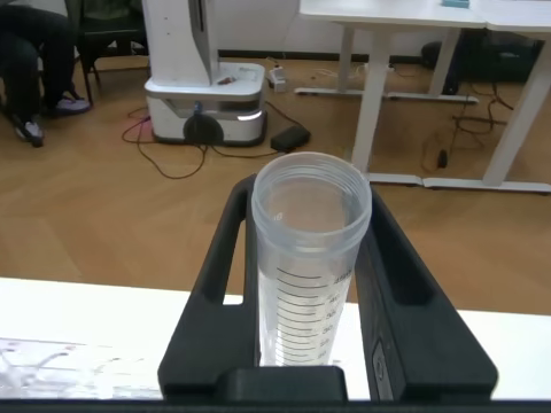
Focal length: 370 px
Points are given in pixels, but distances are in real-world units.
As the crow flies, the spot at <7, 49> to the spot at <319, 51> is 2193 mm.
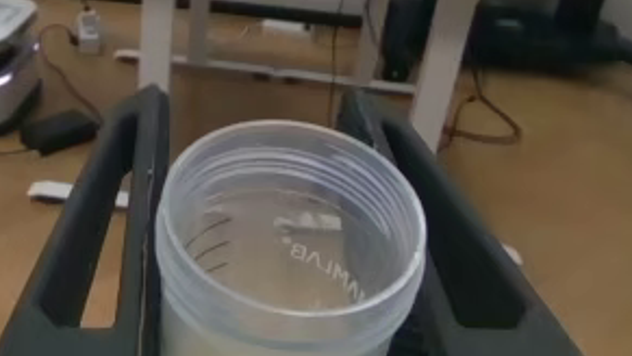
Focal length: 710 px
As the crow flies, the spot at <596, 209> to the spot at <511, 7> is 1185 mm.
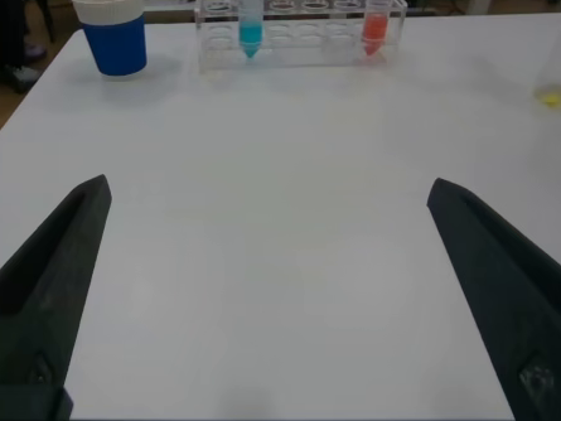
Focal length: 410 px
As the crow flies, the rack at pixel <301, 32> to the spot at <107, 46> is 248 mm.
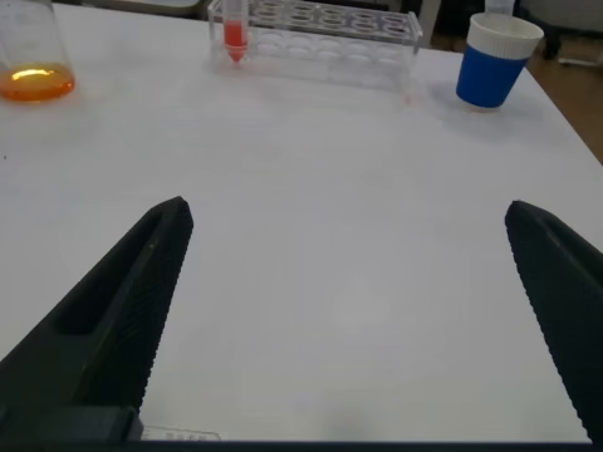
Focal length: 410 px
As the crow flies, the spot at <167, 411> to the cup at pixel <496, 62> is 450 mm.
